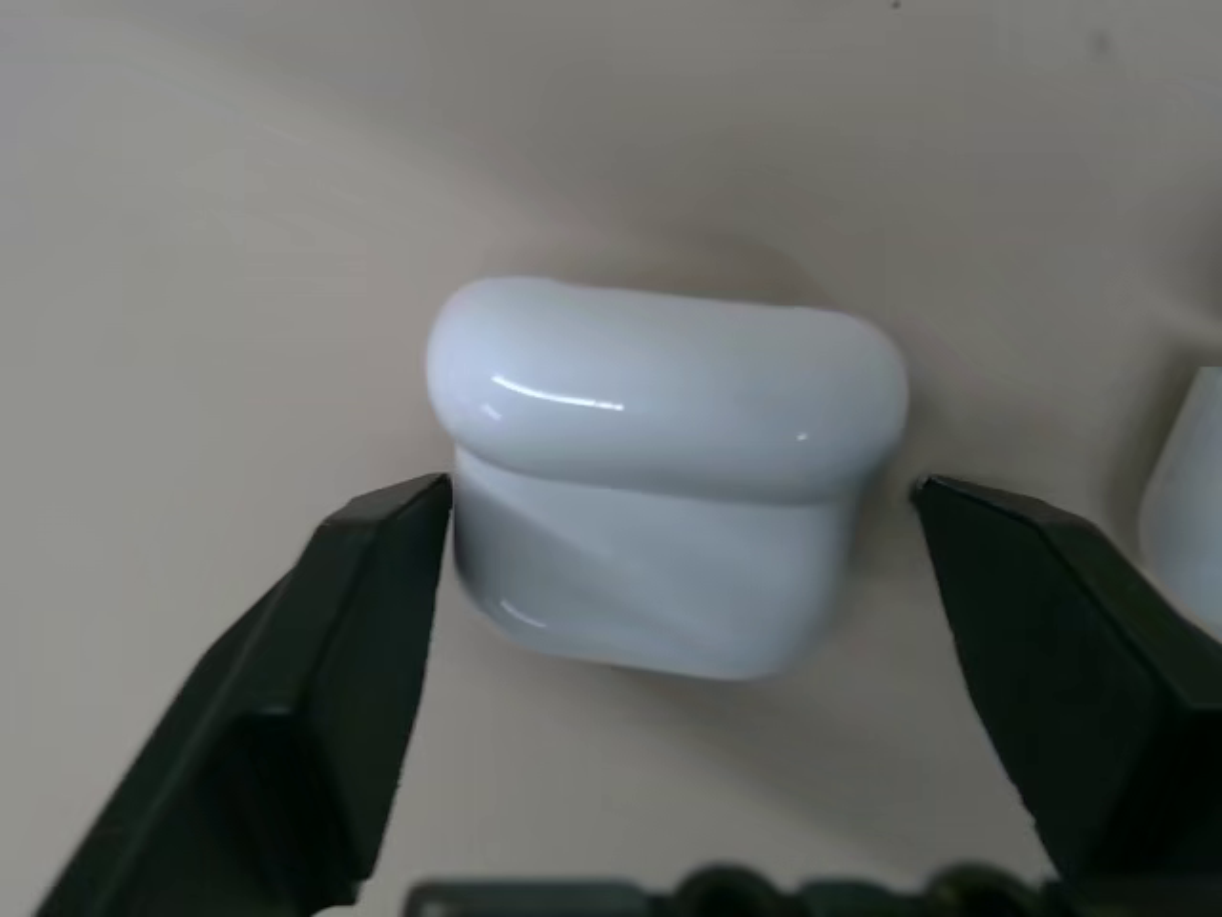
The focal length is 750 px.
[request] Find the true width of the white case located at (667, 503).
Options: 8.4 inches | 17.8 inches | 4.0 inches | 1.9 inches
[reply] 1.9 inches
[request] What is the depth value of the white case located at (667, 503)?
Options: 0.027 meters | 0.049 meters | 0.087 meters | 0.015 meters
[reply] 0.087 meters
